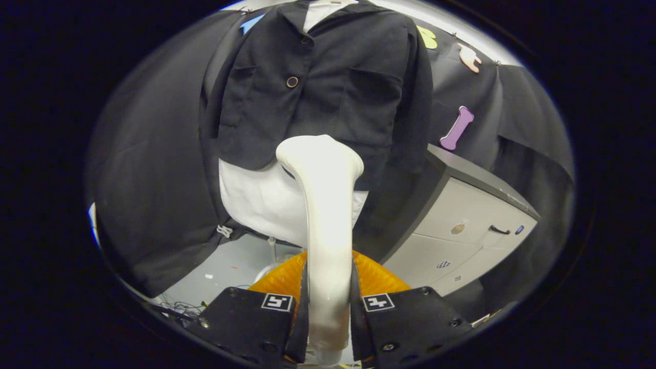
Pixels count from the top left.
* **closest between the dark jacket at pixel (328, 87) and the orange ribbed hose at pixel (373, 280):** the orange ribbed hose
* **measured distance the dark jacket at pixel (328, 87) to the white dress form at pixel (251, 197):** 11.4 in
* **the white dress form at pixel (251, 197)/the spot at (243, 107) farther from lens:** the white dress form at pixel (251, 197)
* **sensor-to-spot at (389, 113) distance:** 9.5 in
